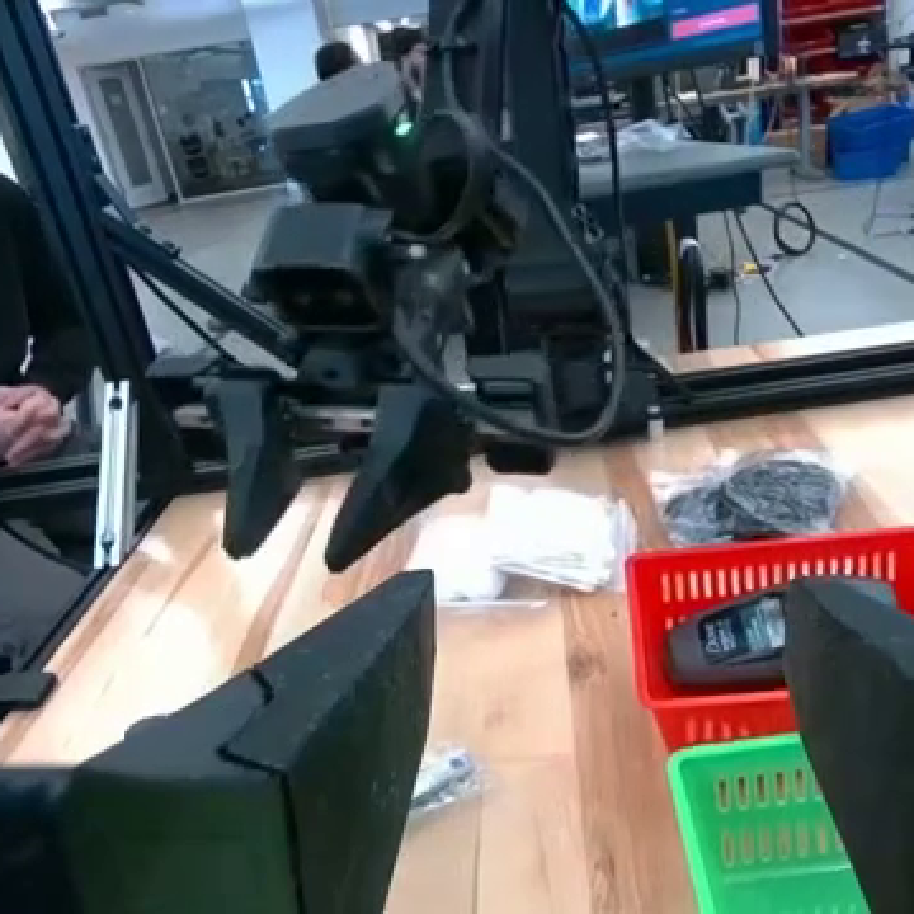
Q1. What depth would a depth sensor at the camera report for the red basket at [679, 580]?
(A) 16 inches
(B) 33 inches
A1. A

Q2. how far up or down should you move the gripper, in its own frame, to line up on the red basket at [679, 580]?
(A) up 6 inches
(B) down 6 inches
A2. B

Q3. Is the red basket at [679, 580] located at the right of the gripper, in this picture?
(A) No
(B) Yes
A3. B

